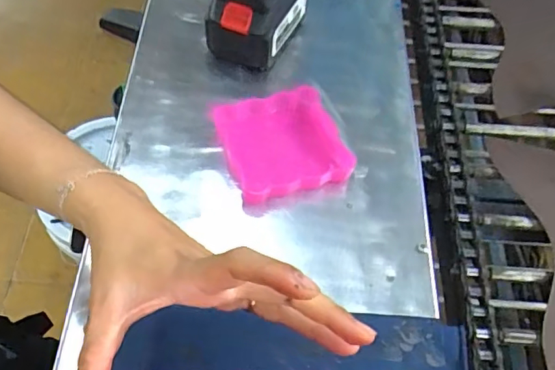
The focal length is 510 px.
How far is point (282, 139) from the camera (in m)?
0.471
